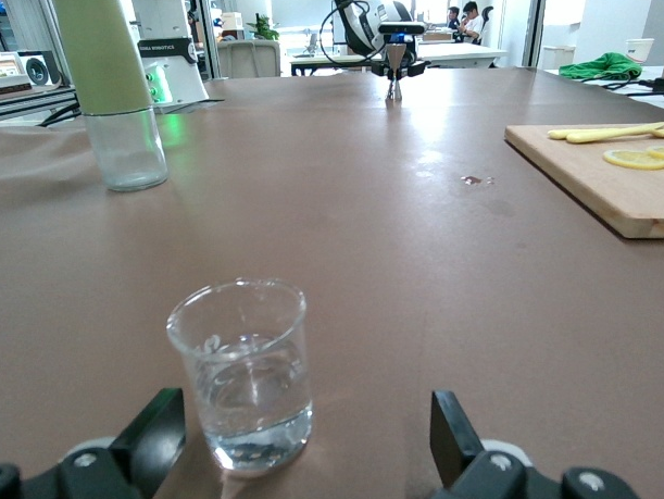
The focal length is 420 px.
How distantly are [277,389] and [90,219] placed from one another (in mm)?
333

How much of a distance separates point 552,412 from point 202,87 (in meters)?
1.04

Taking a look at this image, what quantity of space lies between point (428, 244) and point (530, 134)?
317mm

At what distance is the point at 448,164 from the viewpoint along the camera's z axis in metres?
0.49

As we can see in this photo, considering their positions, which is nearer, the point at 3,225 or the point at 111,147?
the point at 3,225

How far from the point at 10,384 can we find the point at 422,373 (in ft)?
0.66

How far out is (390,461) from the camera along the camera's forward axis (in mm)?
160

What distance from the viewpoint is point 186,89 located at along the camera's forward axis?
3.202ft

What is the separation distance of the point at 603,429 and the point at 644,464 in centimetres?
1.7

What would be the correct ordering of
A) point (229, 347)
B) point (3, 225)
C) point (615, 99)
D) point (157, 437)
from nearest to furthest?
point (157, 437) → point (229, 347) → point (3, 225) → point (615, 99)

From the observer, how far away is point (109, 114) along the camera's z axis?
1.420 feet

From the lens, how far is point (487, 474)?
0.10 metres

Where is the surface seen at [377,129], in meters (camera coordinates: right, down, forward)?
(0.074, -0.195, 0.683)

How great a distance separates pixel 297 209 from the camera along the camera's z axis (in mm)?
394

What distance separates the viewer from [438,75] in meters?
1.40

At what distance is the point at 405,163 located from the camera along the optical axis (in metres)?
0.51

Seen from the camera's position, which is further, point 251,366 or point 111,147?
point 111,147

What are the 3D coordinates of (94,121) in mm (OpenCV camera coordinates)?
(-246, -133, 435)

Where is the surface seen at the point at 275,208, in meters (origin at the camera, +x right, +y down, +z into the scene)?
(-0.053, -0.039, 0.400)

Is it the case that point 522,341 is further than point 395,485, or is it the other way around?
point 522,341

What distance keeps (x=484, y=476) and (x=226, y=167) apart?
0.49 m

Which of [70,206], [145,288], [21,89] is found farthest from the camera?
[21,89]

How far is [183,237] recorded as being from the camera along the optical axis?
352 millimetres
